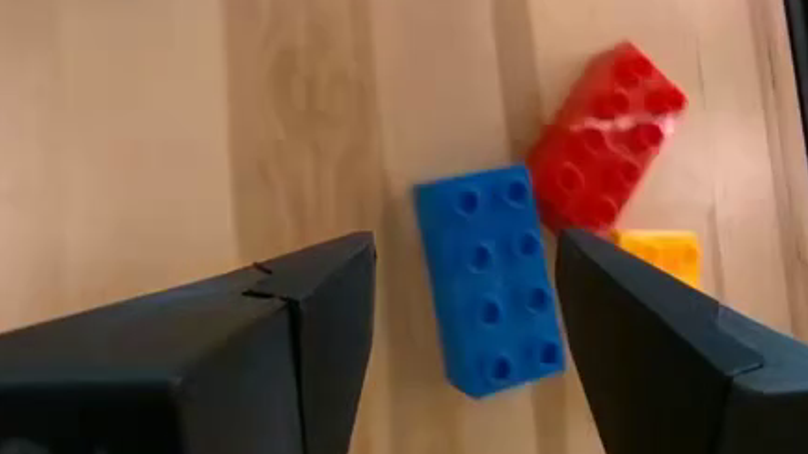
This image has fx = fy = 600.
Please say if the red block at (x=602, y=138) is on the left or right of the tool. right
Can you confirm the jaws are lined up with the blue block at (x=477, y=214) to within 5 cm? Yes
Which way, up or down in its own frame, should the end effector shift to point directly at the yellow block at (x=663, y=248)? down
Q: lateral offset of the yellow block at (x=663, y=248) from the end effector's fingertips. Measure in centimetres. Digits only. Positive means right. 7.0
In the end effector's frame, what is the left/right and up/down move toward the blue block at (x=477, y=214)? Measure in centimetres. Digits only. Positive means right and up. 0.8, -2.1
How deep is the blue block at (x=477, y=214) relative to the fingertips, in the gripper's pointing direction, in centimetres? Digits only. 6.1
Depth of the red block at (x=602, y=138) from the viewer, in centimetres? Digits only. 19.2
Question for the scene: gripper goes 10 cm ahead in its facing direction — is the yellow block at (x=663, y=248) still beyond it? No
